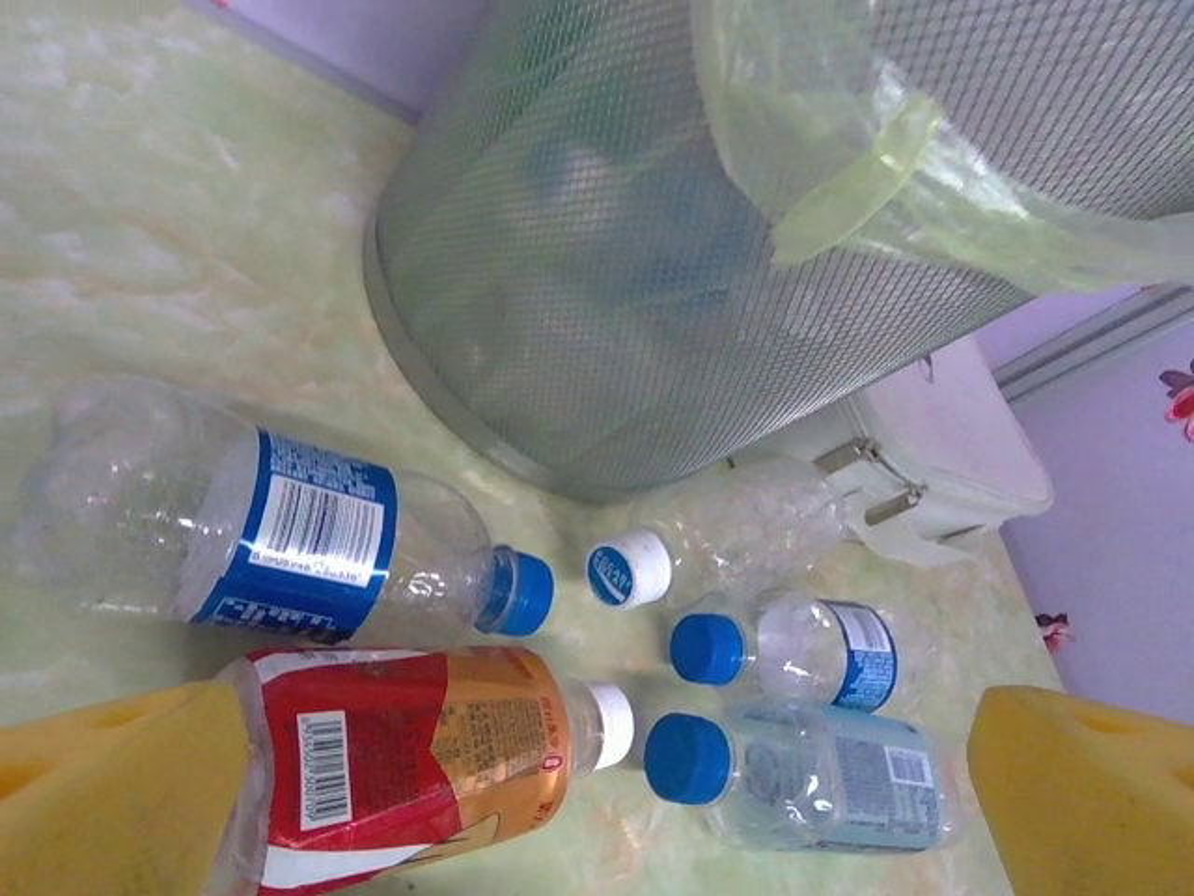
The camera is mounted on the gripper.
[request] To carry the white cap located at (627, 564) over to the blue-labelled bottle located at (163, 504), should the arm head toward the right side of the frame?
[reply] no
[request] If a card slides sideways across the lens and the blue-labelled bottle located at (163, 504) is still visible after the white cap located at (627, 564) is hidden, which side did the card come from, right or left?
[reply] right
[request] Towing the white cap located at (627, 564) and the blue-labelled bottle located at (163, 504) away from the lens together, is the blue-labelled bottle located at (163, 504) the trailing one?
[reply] yes
